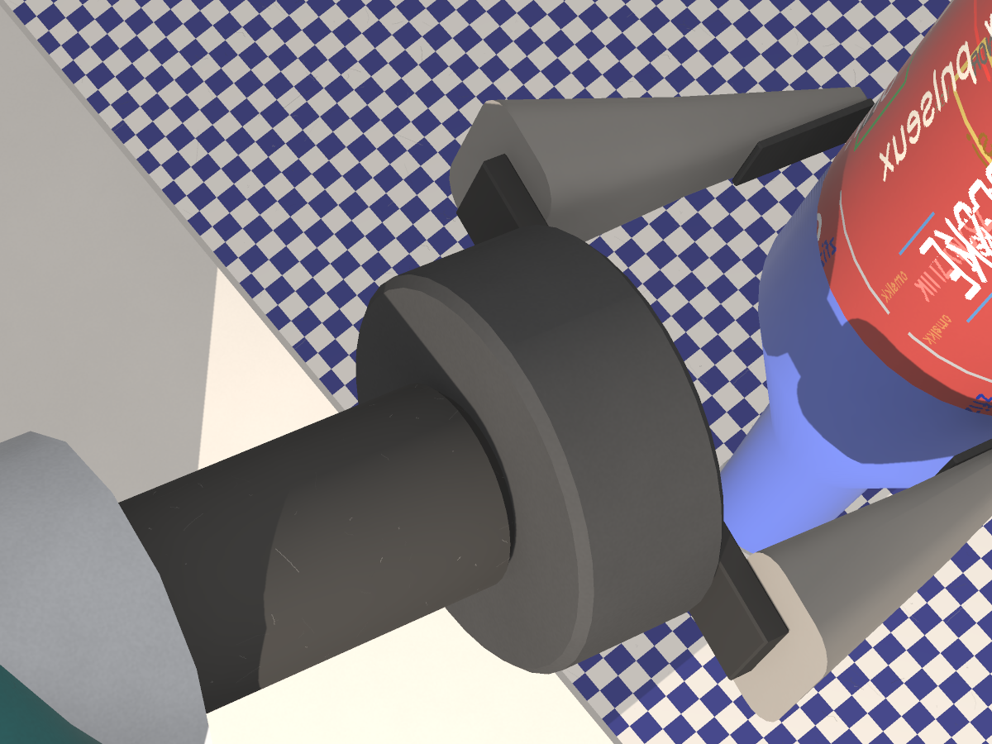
I'm checking: the spot at pixel 537,493 further than 1.2 m from the camera? Reply YES or NO. NO
distance camera the spot at pixel 672,329
(in meters) Round it. 1.7 m
What distance separates the spot at pixel 817,222 from the spot at pixel 672,329? (in meters) Round it. 1.1 m
The spot at pixel 727,449 vs the spot at pixel 817,222: is the first one nearer the camera? Reply YES or NO. NO
What is the distance between the camera and the spot at pixel 448,249? (in meters) Round it. 1.7 m
Which would the camera see as farther away: the spot at pixel 331,73 or the spot at pixel 570,555? the spot at pixel 331,73
